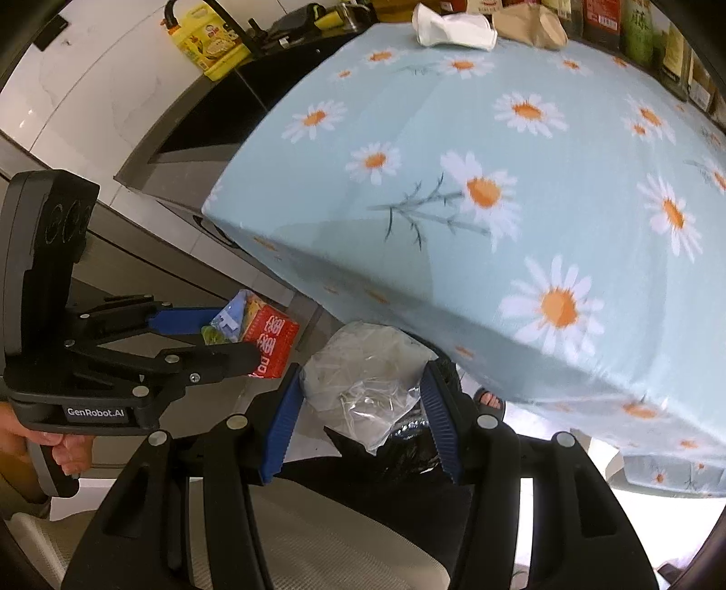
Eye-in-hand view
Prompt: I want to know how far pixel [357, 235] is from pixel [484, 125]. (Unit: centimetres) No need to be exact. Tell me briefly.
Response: The Euclidean distance from pixel [357, 235] to pixel [484, 125] measures 12 cm.

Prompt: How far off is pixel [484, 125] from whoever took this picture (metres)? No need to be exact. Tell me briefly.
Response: The z-distance from the camera to pixel [484, 125] is 0.15 m.

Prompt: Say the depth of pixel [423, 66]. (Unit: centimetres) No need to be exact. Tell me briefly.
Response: From the viewpoint of this photo, pixel [423, 66] is 20 cm away.

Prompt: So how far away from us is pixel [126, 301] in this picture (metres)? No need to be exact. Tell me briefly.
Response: From where the picture was taken, pixel [126, 301] is about 0.15 m away.

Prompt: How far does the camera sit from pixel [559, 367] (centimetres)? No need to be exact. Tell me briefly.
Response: From the viewpoint of this photo, pixel [559, 367] is 11 cm away.

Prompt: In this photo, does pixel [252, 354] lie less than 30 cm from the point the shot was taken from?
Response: yes

